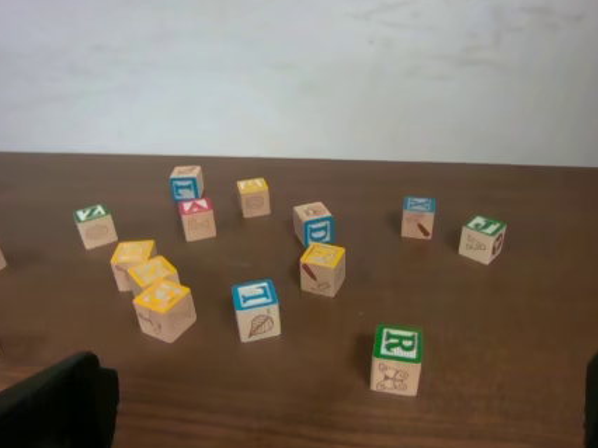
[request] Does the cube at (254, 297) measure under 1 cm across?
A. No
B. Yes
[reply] A
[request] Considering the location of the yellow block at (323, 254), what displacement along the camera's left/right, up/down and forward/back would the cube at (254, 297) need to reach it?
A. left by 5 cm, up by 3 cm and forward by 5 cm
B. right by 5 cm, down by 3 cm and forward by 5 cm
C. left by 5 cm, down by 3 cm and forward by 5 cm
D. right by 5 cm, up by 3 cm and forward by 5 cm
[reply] D
